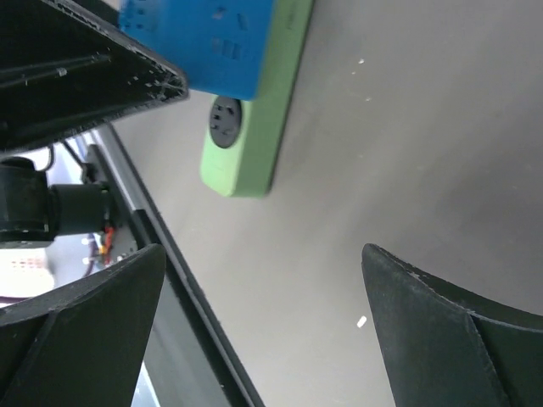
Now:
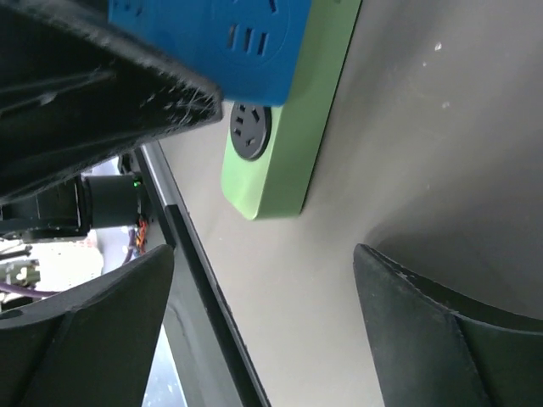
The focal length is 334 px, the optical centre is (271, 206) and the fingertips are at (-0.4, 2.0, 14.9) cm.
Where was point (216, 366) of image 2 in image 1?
[189, 351]
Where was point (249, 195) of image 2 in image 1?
[225, 176]
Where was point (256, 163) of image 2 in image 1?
[231, 149]
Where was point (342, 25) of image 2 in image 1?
[293, 44]
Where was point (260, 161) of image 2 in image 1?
[234, 147]
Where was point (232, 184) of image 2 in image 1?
[211, 168]
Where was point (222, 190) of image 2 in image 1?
[201, 175]
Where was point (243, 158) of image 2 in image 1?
[220, 147]
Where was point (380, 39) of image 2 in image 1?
[322, 56]
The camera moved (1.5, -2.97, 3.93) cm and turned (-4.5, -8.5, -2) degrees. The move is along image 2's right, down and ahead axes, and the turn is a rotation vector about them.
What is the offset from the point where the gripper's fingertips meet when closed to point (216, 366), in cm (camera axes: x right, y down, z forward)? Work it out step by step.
In image 1: (189, 351)
Lens distortion: small
Corrected for the turn = (189, 351) rotated by (4.5, 8.5, 2) degrees = (237, 316)
Parallax in y = 316 - 366 = -50 px
Pixels from centre = 316 - 206 = 110 px
Depth = (focal length * move down - pixels from centre * move ahead) / parallax = (334 * (-2.97) - 110 * 3.93) / (-50) = (-991.98 - 432.3) / (-50) = -1424.28 / (-50) = 28.5 cm
Right of the camera ~ -4.7 cm
Down from the camera ~ 13.8 cm
From the fingertips = (right, down, depth) - fingertips = (-4.7, 13.8, 28.5) - (-0.4, 2.0, 14.9) = (-4.3, 11.8, 13.6) cm
Between the fingers? no
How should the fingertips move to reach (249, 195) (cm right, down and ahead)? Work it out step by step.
In image 1: (225, 176)
Lens distortion: small
Corrected for the turn = (225, 176) rotated by (4.5, 8.5, 2) degrees = (276, 149)
Parallax in y = 149 - 195 = -46 px
Pixels from centre = 149 - 206 = -57 px
Depth = (focal length * move down - pixels from centre * move ahead) / parallax = (334 * (-2.97) - (-57) * 3.93) / (-46) = (-991.98 - (-224.01)) / (-46) = -767.97 / (-46) = 16.7 cm
Right of the camera = (x - centre x) * depth / focal length = (249 - 271) * 16.7 / 334 = -1.1 cm
Down from the camera = (y - centre y) * depth / focal length = (195 - 206) * 16.7 / 334 = -0.5 cm
From the fingertips = (right, down, depth) - fingertips = (-1.1, -0.5, 16.7) - (-0.4, 2.0, 14.9) = (-0.7, -2.5, 1.8) cm
Between the fingers? no
